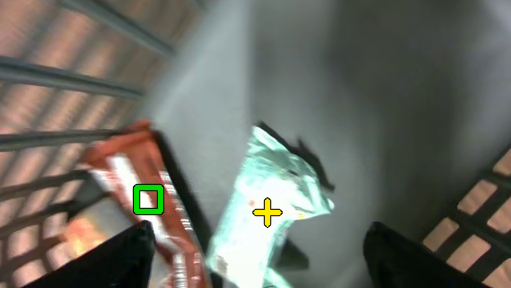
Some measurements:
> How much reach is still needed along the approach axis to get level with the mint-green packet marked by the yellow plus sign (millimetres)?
About 59 millimetres.
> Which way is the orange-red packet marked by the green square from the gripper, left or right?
Left.
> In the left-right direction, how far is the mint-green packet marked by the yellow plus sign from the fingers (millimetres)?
Right 8 millimetres.
